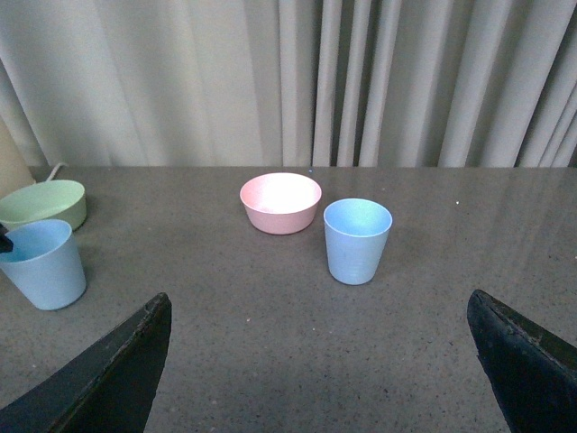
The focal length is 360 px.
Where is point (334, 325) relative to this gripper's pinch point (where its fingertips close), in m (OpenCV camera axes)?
(0.040, 0.089, 0.283)

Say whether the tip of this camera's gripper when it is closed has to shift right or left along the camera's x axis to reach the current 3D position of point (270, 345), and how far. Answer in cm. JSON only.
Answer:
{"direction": "left", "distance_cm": 2.6}

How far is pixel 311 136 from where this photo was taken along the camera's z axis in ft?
2.259

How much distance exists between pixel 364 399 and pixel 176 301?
0.761ft

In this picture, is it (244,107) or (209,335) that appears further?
(244,107)

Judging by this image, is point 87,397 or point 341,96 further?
point 341,96

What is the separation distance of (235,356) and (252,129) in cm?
46.0

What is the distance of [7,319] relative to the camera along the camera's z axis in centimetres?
39.7

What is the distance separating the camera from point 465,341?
36.3cm

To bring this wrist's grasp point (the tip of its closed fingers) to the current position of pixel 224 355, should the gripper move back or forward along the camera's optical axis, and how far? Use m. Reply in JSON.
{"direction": "forward", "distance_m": 0.253}

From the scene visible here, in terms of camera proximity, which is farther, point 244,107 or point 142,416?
point 244,107

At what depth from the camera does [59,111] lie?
2.296 ft

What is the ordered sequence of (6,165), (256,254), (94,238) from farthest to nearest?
(6,165), (94,238), (256,254)

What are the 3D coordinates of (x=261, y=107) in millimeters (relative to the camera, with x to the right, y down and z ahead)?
(-52, -209, 664)

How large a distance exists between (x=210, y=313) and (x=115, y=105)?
490mm

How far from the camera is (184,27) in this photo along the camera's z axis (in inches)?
23.49

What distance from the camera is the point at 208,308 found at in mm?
408

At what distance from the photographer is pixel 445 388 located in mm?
320

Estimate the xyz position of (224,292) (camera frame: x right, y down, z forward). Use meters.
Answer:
(-0.076, 0.086, 0.428)

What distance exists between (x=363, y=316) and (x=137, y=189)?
1.565 ft

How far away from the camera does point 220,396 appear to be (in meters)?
0.318

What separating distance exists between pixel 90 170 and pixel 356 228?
0.585m

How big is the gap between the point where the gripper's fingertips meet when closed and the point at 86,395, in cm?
5.8

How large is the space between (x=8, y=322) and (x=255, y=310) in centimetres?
27.4

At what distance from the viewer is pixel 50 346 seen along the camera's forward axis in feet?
1.200

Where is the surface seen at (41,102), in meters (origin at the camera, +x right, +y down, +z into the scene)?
(-0.478, -0.229, 0.688)

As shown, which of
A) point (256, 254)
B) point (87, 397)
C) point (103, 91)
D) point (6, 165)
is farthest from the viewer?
point (103, 91)
